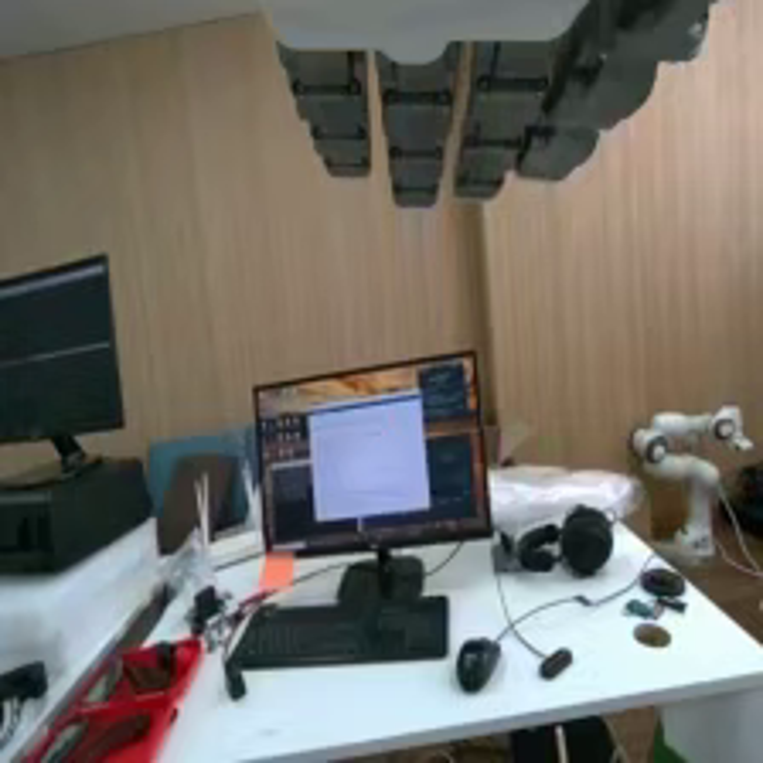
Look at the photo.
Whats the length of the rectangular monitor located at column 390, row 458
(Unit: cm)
52.4cm

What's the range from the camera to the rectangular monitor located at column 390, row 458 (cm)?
110.5cm

